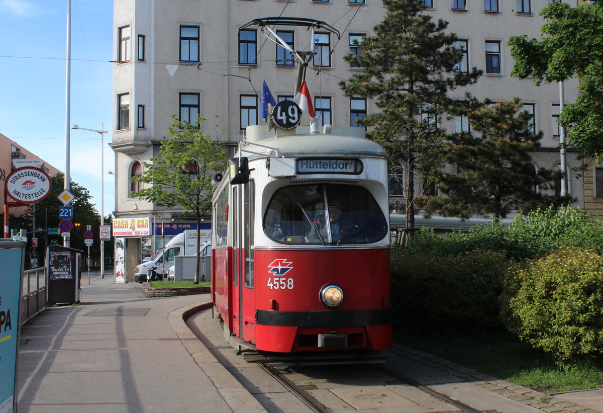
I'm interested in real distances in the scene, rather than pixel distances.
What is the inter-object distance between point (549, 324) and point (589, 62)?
13.8 meters

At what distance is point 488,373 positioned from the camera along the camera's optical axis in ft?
26.1

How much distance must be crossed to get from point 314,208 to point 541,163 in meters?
33.0

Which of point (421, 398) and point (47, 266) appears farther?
point (47, 266)

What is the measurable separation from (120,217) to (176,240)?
23.1 feet

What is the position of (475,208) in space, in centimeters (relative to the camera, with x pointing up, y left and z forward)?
(-6, -704, 2431)

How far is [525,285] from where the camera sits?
25.1 feet

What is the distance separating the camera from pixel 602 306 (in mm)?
6922

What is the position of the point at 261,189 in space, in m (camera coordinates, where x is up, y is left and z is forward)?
(0.21, 0.52, 7.73)

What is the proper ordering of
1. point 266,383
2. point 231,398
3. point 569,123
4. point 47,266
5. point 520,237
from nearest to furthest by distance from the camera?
point 231,398, point 266,383, point 520,237, point 47,266, point 569,123

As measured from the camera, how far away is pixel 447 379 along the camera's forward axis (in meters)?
7.74

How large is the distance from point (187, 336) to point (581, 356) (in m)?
6.72

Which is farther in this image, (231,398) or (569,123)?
(569,123)

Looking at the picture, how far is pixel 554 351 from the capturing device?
7398 mm

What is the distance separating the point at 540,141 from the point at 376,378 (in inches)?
1283

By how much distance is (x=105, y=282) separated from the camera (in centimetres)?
3800

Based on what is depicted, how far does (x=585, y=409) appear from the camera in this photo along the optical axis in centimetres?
610

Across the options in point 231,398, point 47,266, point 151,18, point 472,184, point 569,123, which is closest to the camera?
point 231,398

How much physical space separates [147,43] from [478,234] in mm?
27540

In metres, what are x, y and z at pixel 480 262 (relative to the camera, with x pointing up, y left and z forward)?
(-0.92, -2.92, 9.84)

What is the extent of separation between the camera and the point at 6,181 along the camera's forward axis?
362 inches

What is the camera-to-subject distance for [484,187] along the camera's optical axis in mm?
24781

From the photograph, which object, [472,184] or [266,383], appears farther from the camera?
[472,184]
